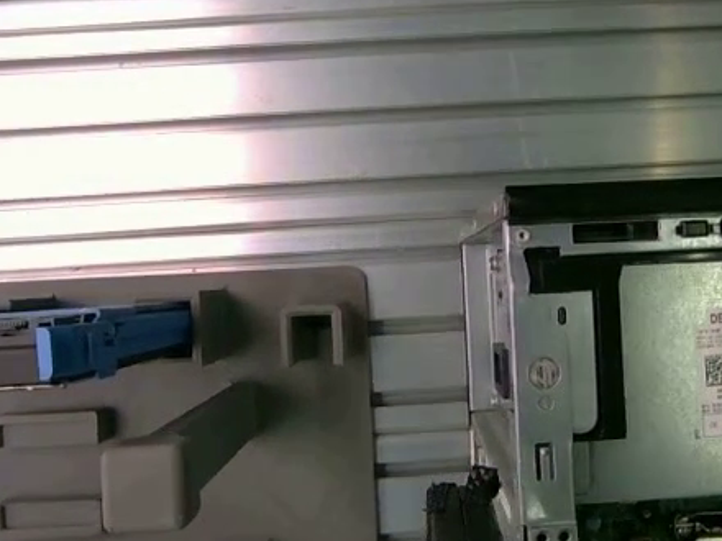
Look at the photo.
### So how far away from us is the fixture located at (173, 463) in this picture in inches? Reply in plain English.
I'd estimate 8.8 inches.

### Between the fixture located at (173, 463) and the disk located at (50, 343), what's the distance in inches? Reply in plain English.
Looks like 2.2 inches.

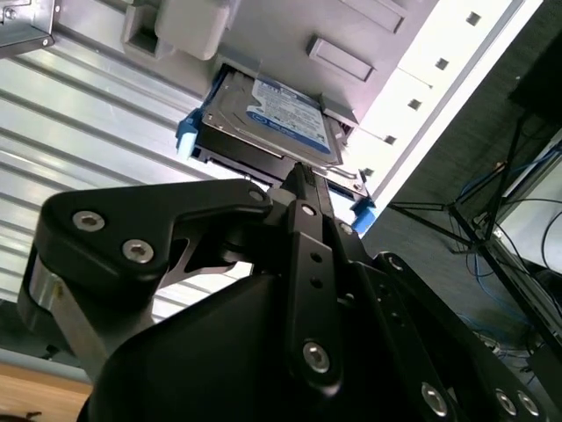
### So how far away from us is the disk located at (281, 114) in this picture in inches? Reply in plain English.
I'd estimate 9.1 inches.

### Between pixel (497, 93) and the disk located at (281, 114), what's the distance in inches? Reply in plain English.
Looks like 45.2 inches.

